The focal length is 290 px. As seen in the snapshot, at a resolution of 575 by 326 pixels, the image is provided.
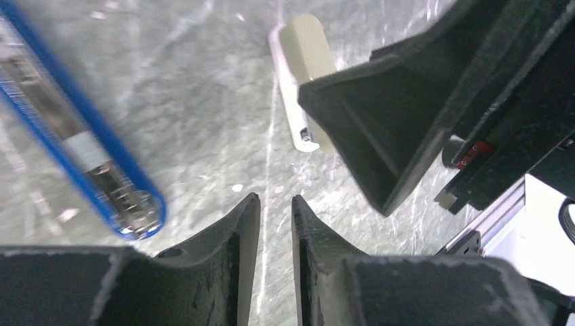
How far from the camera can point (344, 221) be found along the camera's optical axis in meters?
0.311

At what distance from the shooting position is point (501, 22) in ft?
0.207

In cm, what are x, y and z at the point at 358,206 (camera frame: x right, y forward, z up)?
(7.8, 31.9, -4.5)

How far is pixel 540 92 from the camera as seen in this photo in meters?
0.090

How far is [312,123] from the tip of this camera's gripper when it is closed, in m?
0.106

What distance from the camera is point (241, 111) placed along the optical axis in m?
0.231

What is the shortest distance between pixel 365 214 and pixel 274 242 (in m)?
0.117

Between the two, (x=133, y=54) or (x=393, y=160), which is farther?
(x=133, y=54)

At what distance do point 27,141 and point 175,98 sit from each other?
87 mm

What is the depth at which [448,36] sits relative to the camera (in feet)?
0.255

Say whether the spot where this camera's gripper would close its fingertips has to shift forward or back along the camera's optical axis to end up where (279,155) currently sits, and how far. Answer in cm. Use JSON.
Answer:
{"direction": "forward", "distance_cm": 10.6}

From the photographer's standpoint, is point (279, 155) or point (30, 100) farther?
point (279, 155)

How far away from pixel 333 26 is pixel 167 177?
0.196 meters

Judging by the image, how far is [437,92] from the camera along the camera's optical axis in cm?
9.3

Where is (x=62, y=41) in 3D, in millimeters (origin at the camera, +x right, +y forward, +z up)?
(-129, 166, 71)

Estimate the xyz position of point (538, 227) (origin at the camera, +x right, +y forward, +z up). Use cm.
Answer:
(50.0, 57.4, -12.5)

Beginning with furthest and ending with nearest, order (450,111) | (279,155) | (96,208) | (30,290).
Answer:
(279,155) → (96,208) → (450,111) → (30,290)

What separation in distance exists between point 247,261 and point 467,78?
0.333 feet

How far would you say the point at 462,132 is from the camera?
8.2 cm

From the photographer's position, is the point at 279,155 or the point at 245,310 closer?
the point at 245,310

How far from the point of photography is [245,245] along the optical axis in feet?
0.369

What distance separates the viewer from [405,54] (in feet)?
0.296

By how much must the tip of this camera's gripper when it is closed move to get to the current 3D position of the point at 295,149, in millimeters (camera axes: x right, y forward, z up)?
(14, 115, 31)

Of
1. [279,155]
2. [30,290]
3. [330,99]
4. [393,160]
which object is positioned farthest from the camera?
[279,155]

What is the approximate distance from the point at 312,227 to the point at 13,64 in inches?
6.18

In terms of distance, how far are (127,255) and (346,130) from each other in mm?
114

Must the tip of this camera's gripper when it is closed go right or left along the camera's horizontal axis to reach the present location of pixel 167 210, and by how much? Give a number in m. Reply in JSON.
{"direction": "left", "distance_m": 0.080}
